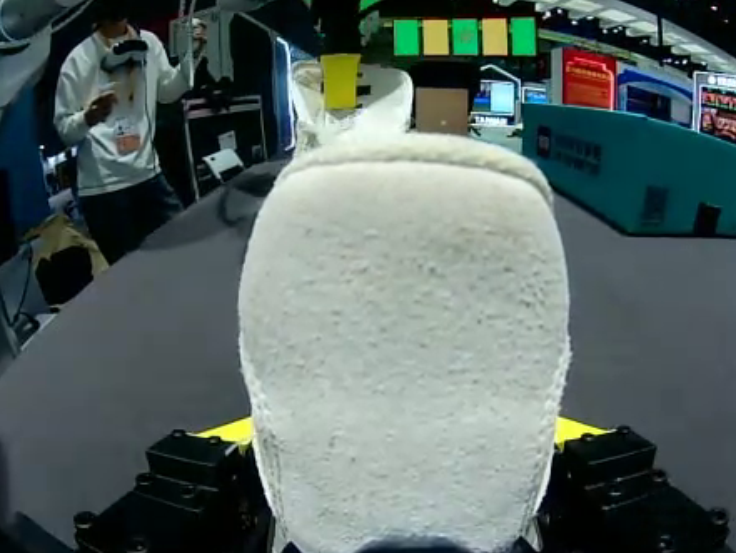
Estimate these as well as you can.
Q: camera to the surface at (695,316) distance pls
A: about 18.2 centimeters
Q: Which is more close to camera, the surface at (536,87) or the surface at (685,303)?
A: the surface at (685,303)
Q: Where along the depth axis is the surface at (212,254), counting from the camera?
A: about 34.7 centimeters
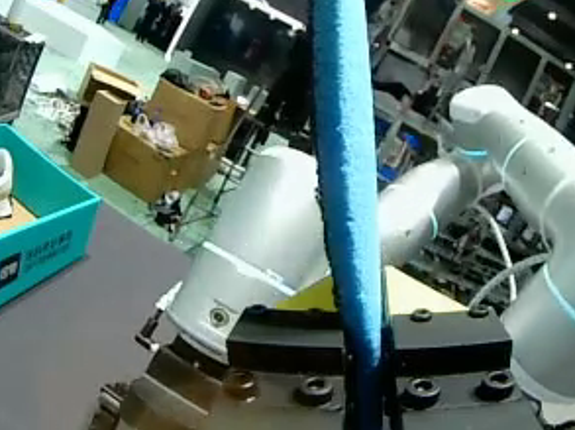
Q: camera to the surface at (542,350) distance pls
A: about 27.5 centimeters
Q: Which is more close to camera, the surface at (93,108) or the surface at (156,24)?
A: the surface at (93,108)
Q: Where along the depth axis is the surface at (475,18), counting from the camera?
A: about 194.4 centimeters
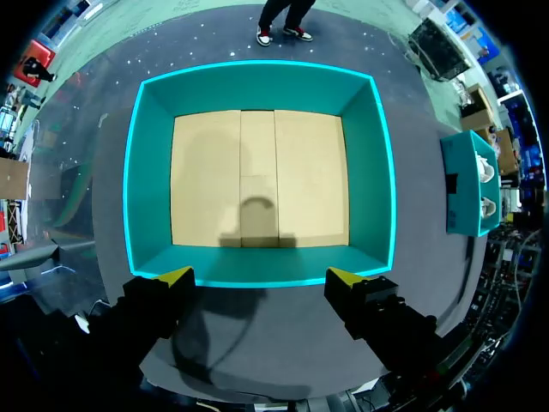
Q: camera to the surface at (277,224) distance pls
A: about 33.2 centimeters
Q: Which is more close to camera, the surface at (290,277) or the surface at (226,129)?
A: the surface at (290,277)
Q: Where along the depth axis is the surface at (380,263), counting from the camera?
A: about 22.0 centimeters
